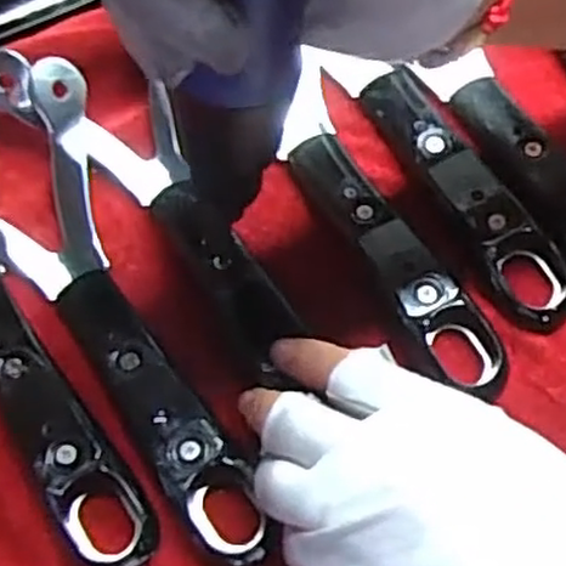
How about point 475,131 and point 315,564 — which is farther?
point 475,131

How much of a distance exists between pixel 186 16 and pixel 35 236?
0.165 metres

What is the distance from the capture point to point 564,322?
1.037ft

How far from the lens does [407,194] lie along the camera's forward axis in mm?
335

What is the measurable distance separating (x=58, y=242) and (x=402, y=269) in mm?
136

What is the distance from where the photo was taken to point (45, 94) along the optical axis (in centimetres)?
33.1

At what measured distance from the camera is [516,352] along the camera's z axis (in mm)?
314

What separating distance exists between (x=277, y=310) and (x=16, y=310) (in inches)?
3.92

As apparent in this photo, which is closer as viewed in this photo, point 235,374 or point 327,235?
point 235,374

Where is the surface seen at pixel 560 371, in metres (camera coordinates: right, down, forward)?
(0.102, 0.032, 0.304)

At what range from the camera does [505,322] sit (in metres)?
0.315

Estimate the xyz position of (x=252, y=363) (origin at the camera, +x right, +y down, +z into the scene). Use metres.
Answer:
(-0.011, 0.030, 0.305)

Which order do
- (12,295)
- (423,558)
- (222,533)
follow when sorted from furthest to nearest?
(12,295)
(222,533)
(423,558)

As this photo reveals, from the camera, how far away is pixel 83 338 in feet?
1.039

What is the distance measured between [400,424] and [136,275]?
13.5cm

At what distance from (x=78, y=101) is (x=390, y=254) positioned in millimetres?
137

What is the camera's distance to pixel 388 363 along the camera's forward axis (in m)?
0.259

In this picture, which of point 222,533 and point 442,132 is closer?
point 222,533

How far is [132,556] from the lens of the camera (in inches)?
10.85

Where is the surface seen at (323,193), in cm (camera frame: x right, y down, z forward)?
(1.7, -3.6, 34.1)

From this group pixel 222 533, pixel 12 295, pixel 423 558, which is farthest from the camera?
pixel 12 295

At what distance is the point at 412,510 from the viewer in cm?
22.2
